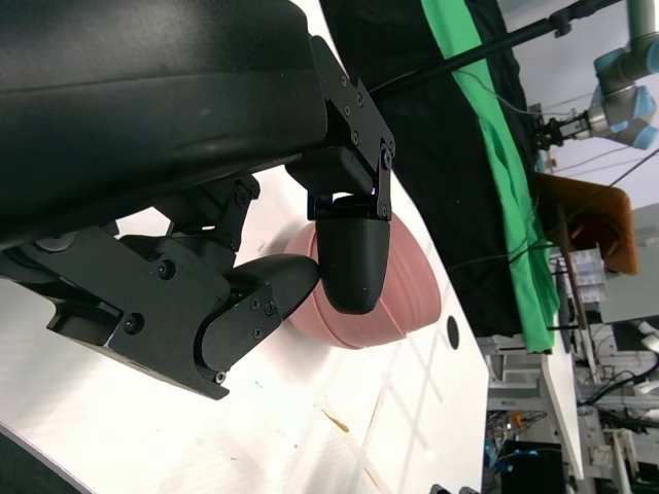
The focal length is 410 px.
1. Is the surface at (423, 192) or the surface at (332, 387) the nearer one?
Going with the surface at (332, 387).
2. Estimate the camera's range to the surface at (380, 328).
I'd estimate 28.7cm.
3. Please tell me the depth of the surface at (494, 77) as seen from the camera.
100.1cm or so.
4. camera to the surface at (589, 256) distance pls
94.3cm from the camera.
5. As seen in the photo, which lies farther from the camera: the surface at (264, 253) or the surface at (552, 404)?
I think the surface at (552, 404).
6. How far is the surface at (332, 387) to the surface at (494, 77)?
It comes to 91.8cm.
